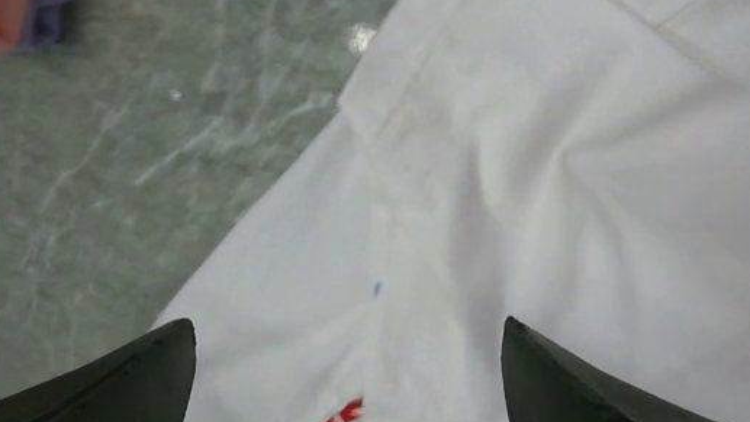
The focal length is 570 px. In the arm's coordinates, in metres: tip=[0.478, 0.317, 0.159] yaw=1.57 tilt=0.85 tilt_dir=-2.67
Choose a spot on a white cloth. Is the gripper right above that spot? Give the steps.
White cloth: at (572, 142)
Spot straight below the gripper: (490, 264)
Offset right in the picture ~ 0.035 m
Offset up in the picture ~ 0.056 m
Picture right, in the arm's axes = (cos(yaw), sin(yaw)) = (cos(1.57), sin(1.57)) = (0.001, 1.000)
Picture up, in the arm's axes = (-sin(yaw), cos(yaw)) = (-1.000, 0.001)
Move = offset right * picture right + offset up * picture up = 0.035 * (0.001, 1.000) + 0.056 * (-1.000, 0.001) = (-0.056, 0.035) m
New position = tip + move = (0.478, 0.317) + (-0.056, 0.035) = (0.422, 0.352) m
Length of the move = sqrt((-0.056)**2 + 0.035**2) = 0.066 m
Lined up (within 0.02 m)? 0.066 >= 0.02, so no
